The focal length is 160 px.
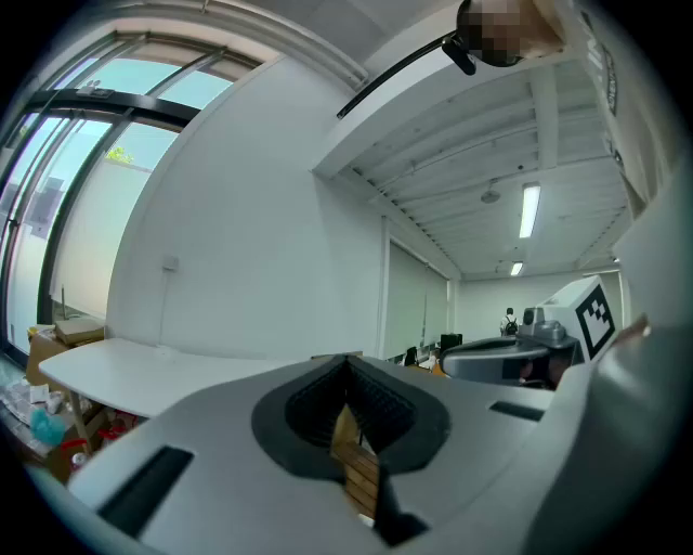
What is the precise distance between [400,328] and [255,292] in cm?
217.3

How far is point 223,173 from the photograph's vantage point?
872 millimetres

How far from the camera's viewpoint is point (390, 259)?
2.387 meters

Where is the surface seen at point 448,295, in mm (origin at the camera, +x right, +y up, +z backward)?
(2954, -529, -4274)

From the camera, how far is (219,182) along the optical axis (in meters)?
0.858

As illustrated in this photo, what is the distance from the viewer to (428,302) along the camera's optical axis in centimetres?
324.1

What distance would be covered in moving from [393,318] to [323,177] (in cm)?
204.7

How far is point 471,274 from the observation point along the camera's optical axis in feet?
13.830

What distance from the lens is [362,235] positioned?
1752mm

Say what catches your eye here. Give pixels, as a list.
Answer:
- table (130, 369)

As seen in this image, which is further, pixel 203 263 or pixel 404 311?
pixel 404 311

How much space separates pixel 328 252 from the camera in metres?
1.435

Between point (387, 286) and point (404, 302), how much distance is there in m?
0.859

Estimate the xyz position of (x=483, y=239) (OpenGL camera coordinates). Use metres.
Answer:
(2.556, 0.715, -2.497)

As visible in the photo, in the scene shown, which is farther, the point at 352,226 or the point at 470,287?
the point at 470,287

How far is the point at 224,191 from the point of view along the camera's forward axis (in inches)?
34.87

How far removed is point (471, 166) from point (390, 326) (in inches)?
88.22

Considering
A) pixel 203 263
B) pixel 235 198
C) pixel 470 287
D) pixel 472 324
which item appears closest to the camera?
pixel 203 263
